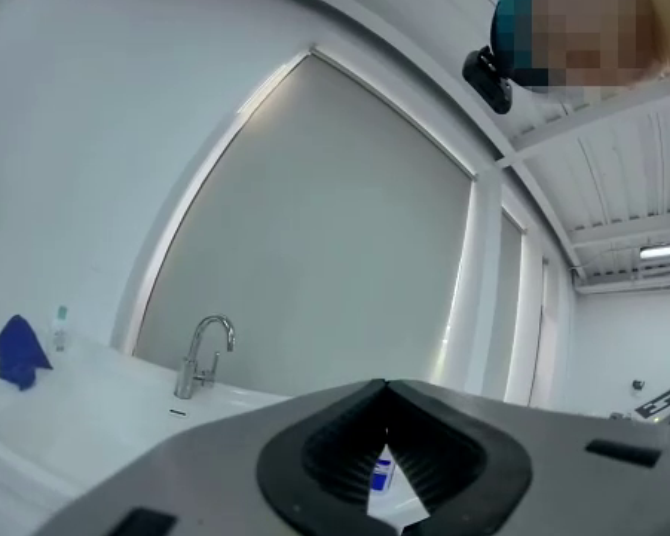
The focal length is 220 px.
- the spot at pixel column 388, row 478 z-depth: 0.3 metres
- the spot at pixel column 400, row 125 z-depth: 1.3 metres
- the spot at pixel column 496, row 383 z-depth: 1.5 metres
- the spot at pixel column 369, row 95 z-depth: 1.3 metres
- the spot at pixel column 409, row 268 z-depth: 1.2 metres
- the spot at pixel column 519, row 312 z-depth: 1.7 metres
